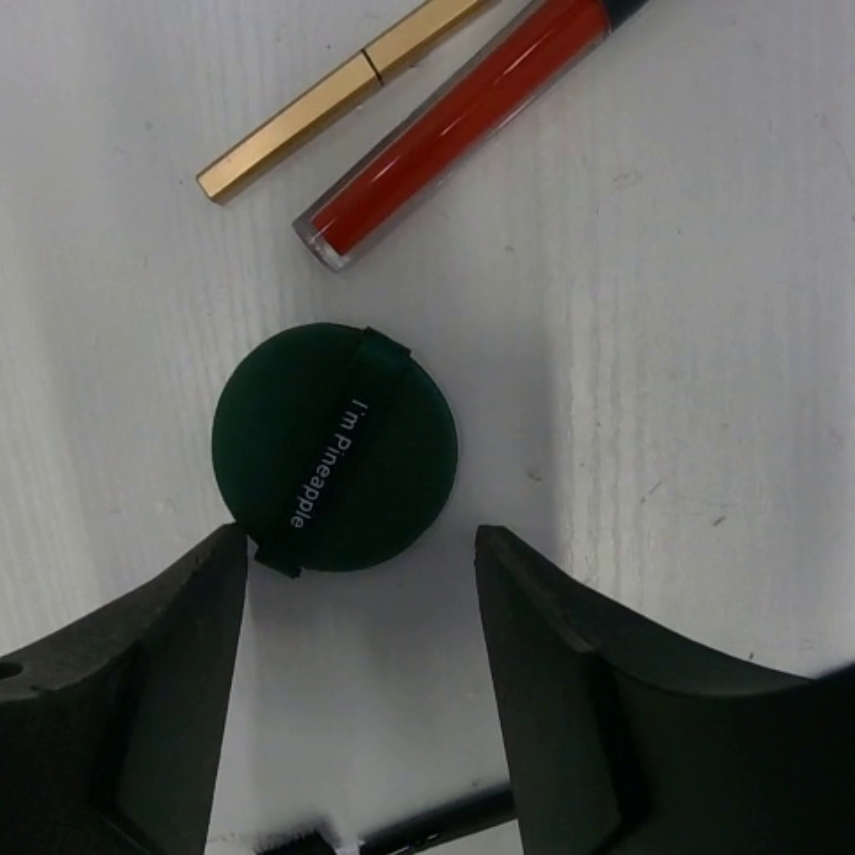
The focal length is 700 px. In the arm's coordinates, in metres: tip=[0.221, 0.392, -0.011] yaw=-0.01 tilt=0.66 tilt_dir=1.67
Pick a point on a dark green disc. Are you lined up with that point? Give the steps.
Dark green disc: at (335, 446)
Spot straight below the gripper: (359, 542)
Gap right in the image ≈ -0.003 m
Gap up in the image ≈ 0.023 m
Image right, in the arm's axes = (cos(yaw), sin(yaw)) = (cos(-0.01), sin(-0.01)) = (1.000, -0.010)
Image up, in the arm's axes = (-sin(yaw), cos(yaw)) = (0.010, 1.000)
Move = gap right · image right + gap up · image up = -0.003 · (1.000, -0.010) + 0.023 · (0.010, 1.000) = (-0.003, 0.023) m
Goal = tip + move = (0.221, 0.392) + (-0.003, 0.023) = (0.218, 0.415) m
Distance to move = √((-0.003)² + 0.023²) = 0.023 m
Lined up (within 0.02 m)? 0.023 ≥ 0.02, so no
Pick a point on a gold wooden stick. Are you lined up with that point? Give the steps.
Gold wooden stick: at (335, 98)
Spot straight below the gripper: (359, 542)
Gap right in the image ≈ -0.003 m
Gap up in the image ≈ 0.087 m
Image right, in the arm's axes = (cos(yaw), sin(yaw)) = (cos(-0.01), sin(-0.01)) = (1.000, -0.010)
Image up, in the arm's axes = (-sin(yaw), cos(yaw)) = (0.010, 1.000)
Move = gap right · image right + gap up · image up = -0.003 · (1.000, -0.010) + 0.087 · (0.010, 1.000) = (-0.002, 0.087) m
Goal = tip + move = (0.221, 0.392) + (-0.002, 0.087) = (0.219, 0.479) m
Distance to move = √((-0.002)² + 0.087²) = 0.087 m
Lined up (within 0.02 m)? 0.087 ≥ 0.02, so no
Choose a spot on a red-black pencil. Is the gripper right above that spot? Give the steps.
Red-black pencil: at (476, 116)
Spot straight below the gripper: (359, 542)
Gap right in the image ≈ 0.022 m
Gap up in the image ≈ 0.083 m
Image right, in the arm's axes = (cos(yaw), sin(yaw)) = (cos(-0.01), sin(-0.01)) = (1.000, -0.010)
Image up, in the arm's axes = (-sin(yaw), cos(yaw)) = (0.010, 1.000)
Move = gap right · image right + gap up · image up = 0.022 · (1.000, -0.010) + 0.083 · (0.010, 1.000) = (0.023, 0.083) m
Goal = tip + move = (0.221, 0.392) + (0.023, 0.083) = (0.244, 0.475) m
Distance to move = √(0.023² + 0.083²) = 0.086 m
Lined up (within 0.02 m)? 0.086 ≥ 0.02, so no
